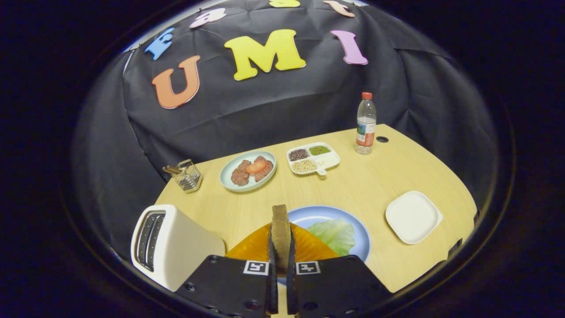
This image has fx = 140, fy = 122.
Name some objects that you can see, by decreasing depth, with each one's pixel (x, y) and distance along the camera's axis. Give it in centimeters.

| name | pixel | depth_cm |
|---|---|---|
| light green plate | [225, 175] | 46.8 |
| tomato slice | [255, 168] | 46.1 |
| brown meat patty | [239, 177] | 44.4 |
| white divided dish | [323, 162] | 43.8 |
| metal utensil holder | [190, 180] | 41.4 |
| plastic bottle | [366, 114] | 36.2 |
| blue plate | [304, 217] | 28.1 |
| green lettuce leaf | [338, 234] | 21.2 |

